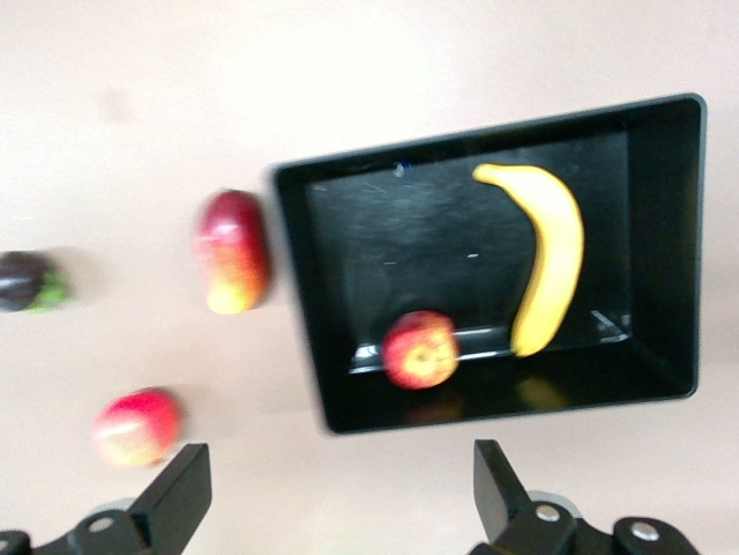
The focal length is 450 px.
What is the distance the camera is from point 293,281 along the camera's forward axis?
371 millimetres

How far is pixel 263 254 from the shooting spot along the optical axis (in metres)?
0.433

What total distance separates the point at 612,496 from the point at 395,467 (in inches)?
9.97

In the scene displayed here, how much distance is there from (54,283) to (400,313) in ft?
1.211

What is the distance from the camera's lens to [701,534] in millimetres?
520

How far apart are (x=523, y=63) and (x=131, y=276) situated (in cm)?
44.4

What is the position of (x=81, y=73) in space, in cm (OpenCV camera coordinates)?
(-27.8, -19.9, 42.2)

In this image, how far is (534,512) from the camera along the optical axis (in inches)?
4.17

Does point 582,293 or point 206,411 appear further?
point 206,411

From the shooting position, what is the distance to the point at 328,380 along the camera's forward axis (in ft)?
1.386

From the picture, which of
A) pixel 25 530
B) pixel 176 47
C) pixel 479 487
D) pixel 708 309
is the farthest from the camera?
pixel 25 530

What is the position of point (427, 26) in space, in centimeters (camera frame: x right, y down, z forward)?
(4.8, -22.5, 39.1)

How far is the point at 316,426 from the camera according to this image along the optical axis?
0.516m

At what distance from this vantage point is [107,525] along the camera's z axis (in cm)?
10.2

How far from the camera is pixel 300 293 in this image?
382 mm

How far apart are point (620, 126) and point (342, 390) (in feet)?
1.179

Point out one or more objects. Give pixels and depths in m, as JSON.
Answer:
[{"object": "banana", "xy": [553, 260], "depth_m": 0.406}, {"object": "dark red-and-orange mango-like fruit", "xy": [233, 253], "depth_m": 0.406}, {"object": "small dark fruit", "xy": [25, 281], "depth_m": 0.444}, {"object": "box", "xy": [664, 231], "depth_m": 0.380}, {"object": "red pomegranate", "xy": [136, 427], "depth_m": 0.464}]

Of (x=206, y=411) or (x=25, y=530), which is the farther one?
(x=25, y=530)
